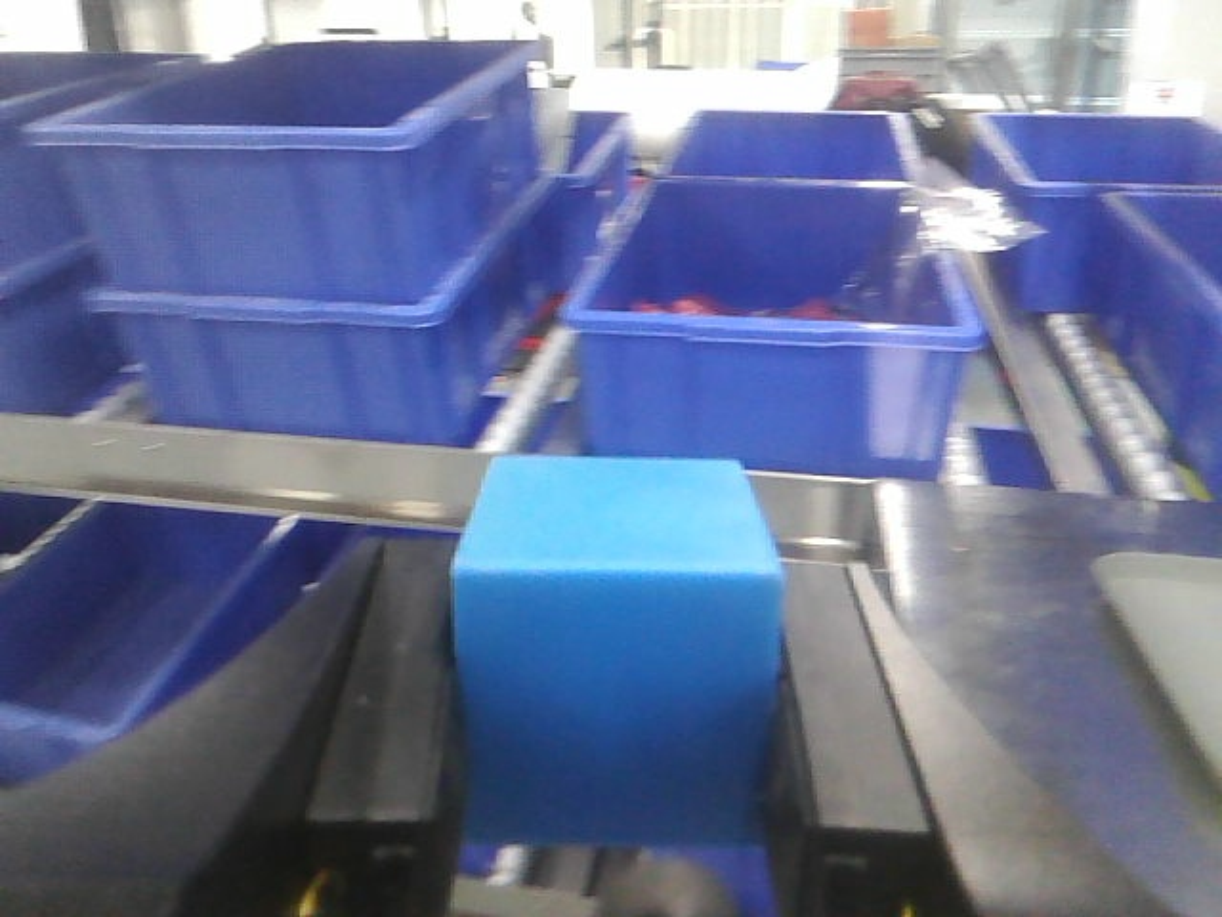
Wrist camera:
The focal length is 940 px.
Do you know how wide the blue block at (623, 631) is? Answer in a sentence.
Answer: The real width of the blue block at (623, 631) is roughly 3.3 cm.
